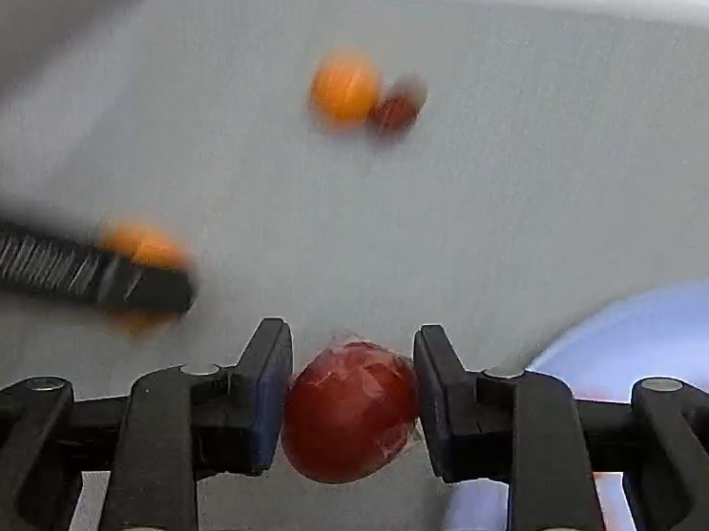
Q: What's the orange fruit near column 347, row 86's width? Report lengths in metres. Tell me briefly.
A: Roughly 0.036 m.
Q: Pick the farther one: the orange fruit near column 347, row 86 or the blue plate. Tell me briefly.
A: The orange fruit, I'd say.
